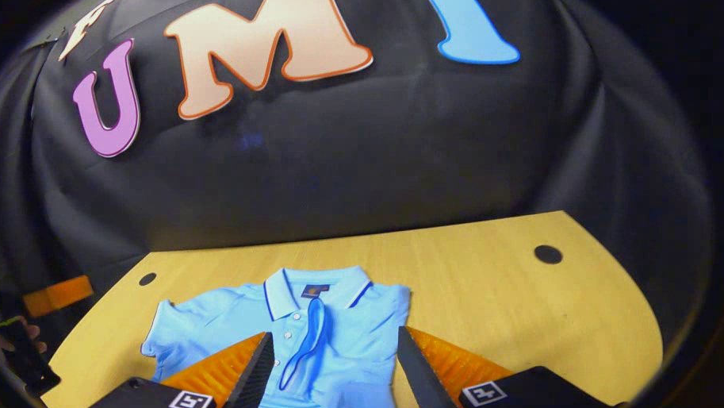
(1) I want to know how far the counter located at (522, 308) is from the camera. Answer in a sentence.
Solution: I'd estimate 25.8 cm.
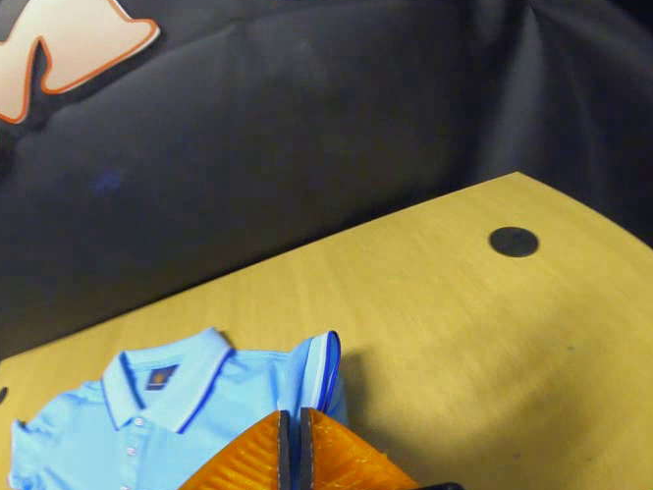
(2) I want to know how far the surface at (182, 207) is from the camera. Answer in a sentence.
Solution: I'd estimate 32.8 cm.
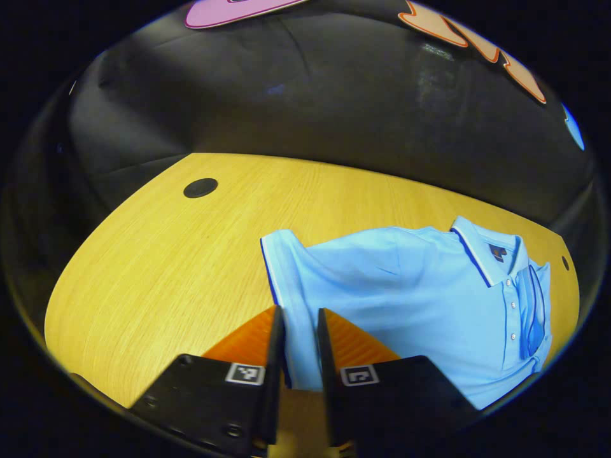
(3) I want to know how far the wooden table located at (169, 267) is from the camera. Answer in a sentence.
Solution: I'd estimate 15.0 cm.
